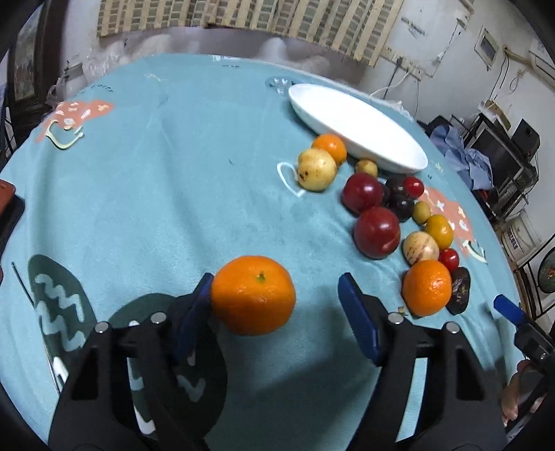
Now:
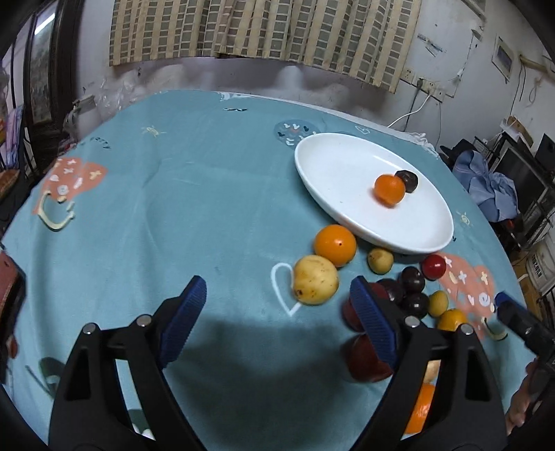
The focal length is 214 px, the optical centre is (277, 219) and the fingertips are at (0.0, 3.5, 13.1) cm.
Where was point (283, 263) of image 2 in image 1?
[285, 162]
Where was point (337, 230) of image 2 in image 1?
[331, 138]
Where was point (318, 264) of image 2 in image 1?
[319, 151]
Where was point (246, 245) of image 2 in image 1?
[254, 148]
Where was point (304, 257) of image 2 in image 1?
[306, 150]
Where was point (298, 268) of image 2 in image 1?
[303, 155]
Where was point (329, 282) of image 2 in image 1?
[329, 164]
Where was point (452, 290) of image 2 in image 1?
[433, 209]
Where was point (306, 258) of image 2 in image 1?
[307, 150]
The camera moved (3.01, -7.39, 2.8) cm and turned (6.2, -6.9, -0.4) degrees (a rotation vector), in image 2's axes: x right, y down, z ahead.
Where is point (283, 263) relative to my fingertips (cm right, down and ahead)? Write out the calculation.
Same point in image 1: (285, 162)
Lens distortion: small
Corrected for the turn = (285, 162) rotated by (-6.2, 6.9, 0.4) degrees = (311, 186)
Parallax in y = 186 - 263 = -77 px
Pixels from centre = 186 - 219 = -33 px
Depth = (focal length * move down - pixels from centre * move ahead) / parallax = (214 * (-7.39) - (-33) * 2.8) / (-77) = (-1581.46 - (-92.4)) / (-77) = -1489.06 / (-77) = 19.3 cm
Right of the camera = (x - centre x) * depth / focal length = (283 - 277) * 19.3 / 214 = 0.5 cm
Down from the camera = (y - centre y) * depth / focal length = (263 - 219) * 19.3 / 214 = 4.0 cm
Offset = (right, down, depth) - fingertips = (0.5, 4.0, 19.3) - (0.0, 3.5, 13.1) = (0.5, 0.5, 6.2) cm
Would closing now pinch that exact spot? no
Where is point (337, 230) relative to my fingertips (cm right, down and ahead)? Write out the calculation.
Same point in image 1: (331, 138)
Lens distortion: too large to triangulate
Depth ≈ 18.2 cm
Right of the camera ≈ 5.3 cm
Down from the camera ≈ 1.0 cm
Offset = (right, down, depth) - fingertips = (5.3, 1.0, 18.2) - (0.0, 3.5, 13.1) = (5.3, -2.5, 5.1) cm
Would closing now pinch that exact spot? no
